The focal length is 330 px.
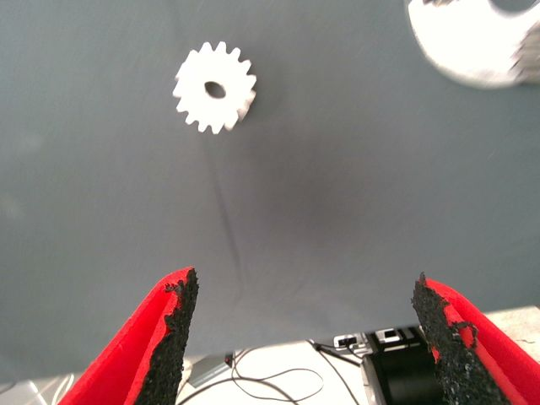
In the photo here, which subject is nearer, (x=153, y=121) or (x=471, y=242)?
(x=153, y=121)

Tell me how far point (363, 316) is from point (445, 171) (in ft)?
0.524

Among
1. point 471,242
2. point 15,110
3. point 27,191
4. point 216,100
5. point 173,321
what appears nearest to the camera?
point 173,321

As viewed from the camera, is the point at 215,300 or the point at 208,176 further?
the point at 215,300

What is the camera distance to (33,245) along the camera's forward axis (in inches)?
11.18

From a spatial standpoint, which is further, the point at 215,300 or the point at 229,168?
the point at 215,300

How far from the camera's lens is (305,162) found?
0.860 feet

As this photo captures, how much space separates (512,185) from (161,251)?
30.7 centimetres

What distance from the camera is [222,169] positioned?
26.2 centimetres

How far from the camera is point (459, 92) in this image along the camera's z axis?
0.800 feet

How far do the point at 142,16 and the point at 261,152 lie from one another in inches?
4.81

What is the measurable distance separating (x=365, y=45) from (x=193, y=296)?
0.212m

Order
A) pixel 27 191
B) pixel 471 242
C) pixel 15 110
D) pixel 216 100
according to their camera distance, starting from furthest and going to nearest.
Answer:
1. pixel 471 242
2. pixel 27 191
3. pixel 15 110
4. pixel 216 100

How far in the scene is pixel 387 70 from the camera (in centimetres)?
23.6

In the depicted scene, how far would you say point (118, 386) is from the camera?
0.208ft

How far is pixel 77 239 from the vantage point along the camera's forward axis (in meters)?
0.283

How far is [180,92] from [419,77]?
0.171 meters

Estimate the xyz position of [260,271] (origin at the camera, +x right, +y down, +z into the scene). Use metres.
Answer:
(-0.014, 0.059, 0.302)

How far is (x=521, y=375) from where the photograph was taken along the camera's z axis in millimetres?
64

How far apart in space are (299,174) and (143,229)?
141 millimetres

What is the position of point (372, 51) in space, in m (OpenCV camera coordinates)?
(0.068, -0.110, 0.231)

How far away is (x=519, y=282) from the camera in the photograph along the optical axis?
31.8 centimetres

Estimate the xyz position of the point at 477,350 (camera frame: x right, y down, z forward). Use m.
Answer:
(0.043, 0.031, 0.069)
